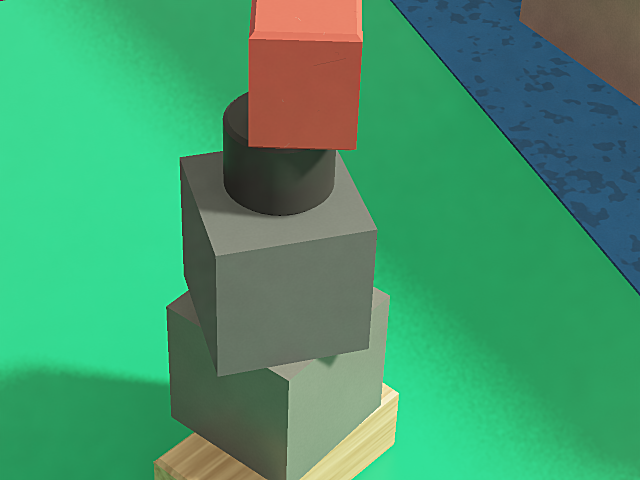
Operator: Can you tell how far the block at (304, 73) is from the camera? [centimeters]
Robot: 35.8
Operator: what is distance between the block at (304, 73) and point (413, 361)
[centimeters]
Robot: 18.0
Operator: Work out whether point (352, 423) or point (380, 270) is the more distant one.
Robot: point (380, 270)
Operator: please estimate depth for point (413, 361)
[centimeters]
Robot: 51.4
Operator: What is the distance between the camera and point (266, 220)? [centimeters]
Robot: 38.8
Operator: Depth of point (465, 103) from the viewer? [centimeters]
Robot: 63.7
Operator: camera to point (211, 444) distance pls
[centimeters]
Robot: 44.6
Operator: Tell me the distance from the viewpoint to point (313, 365). [centimeters]
Robot: 41.1
